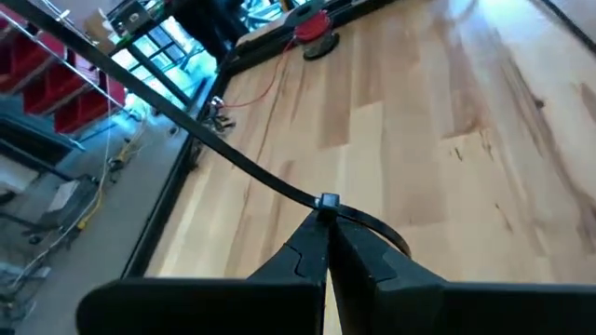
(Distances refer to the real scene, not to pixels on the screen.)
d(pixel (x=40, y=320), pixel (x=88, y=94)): 2779 millimeters
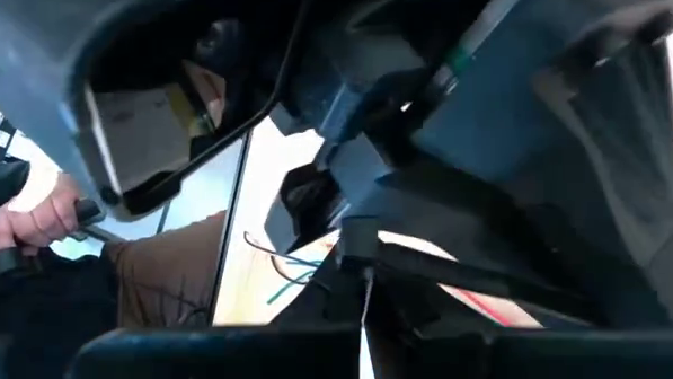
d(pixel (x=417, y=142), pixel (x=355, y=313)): 34 millimeters
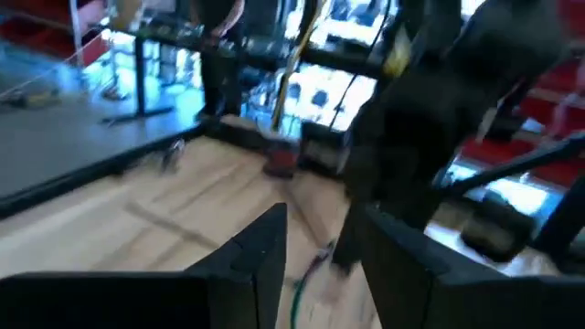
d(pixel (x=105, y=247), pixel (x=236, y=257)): 371 millimeters
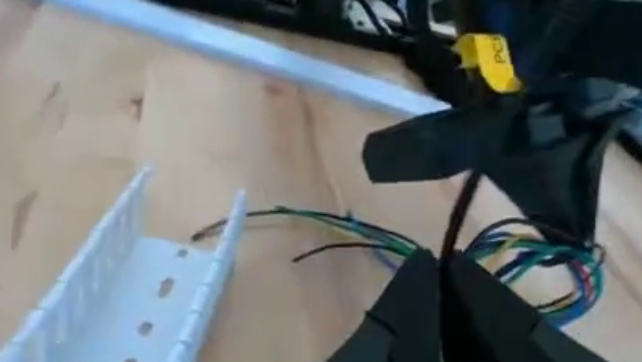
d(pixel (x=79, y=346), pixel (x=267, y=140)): 203 millimeters
